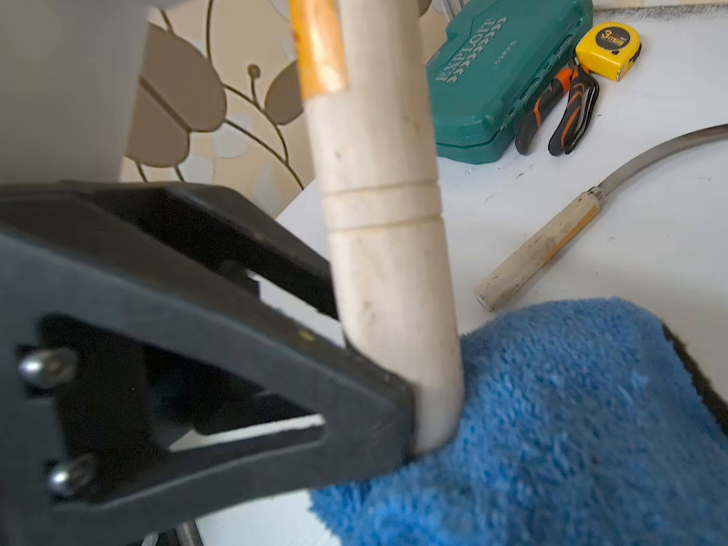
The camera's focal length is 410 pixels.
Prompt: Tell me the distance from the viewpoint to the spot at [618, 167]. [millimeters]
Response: 344 mm

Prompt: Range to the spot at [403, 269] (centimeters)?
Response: 7.5 cm

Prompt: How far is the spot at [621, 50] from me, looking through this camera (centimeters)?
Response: 39.3 cm

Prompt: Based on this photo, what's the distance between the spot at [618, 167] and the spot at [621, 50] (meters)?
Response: 0.137 m

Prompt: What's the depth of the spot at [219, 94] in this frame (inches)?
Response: 23.8 in

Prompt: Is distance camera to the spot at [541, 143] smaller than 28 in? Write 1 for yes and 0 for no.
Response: 1

